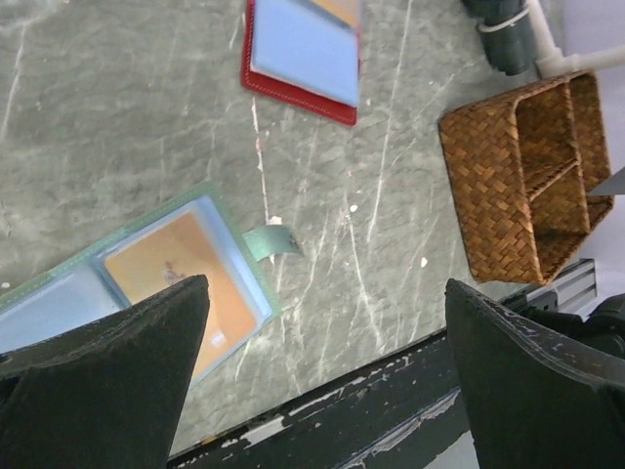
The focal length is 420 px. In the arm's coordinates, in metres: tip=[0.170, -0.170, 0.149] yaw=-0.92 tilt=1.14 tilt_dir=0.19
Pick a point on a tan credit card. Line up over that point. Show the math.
Tan credit card: at (172, 254)
Where the gripper would land: (169, 276)
Offset right in the image ≈ -0.004 m
Offset up in the image ≈ 0.013 m
Image right, in the arm's axes = (cos(yaw), sin(yaw)) = (cos(-0.92), sin(-0.92)) = (0.606, -0.796)
Image up, in the arm's axes = (-sin(yaw), cos(yaw)) = (0.796, 0.606)
Move = offset right × image right + offset up × image up = -0.004 × (0.606, -0.796) + 0.013 × (0.796, 0.606) = (0.008, 0.011) m
New position = tip + move = (0.170, -0.170) + (0.008, 0.011) = (0.178, -0.159) m
Distance to move = √(0.008² + 0.011²) = 0.014 m
Lined up to begin with (within 0.02 m)? 0.014 < 0.02, so yes
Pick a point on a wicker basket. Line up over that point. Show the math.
Wicker basket: at (537, 192)
Where the gripper would land: (169, 276)
Offset right in the image ≈ 0.320 m
Offset up in the image ≈ 0.079 m
Image right, in the arm's axes = (cos(yaw), sin(yaw)) = (cos(-0.92), sin(-0.92)) = (0.606, -0.796)
Image up, in the arm's axes = (-sin(yaw), cos(yaw)) = (0.796, 0.606)
Move = offset right × image right + offset up × image up = 0.320 × (0.606, -0.796) + 0.079 × (0.796, 0.606) = (0.257, -0.207) m
New position = tip + move = (0.170, -0.170) + (0.257, -0.207) = (0.427, -0.377) m
Distance to move = √(0.257² + (-0.207)²) = 0.330 m
Lined up to begin with (within 0.02 m)? 0.330 ≥ 0.02, so no
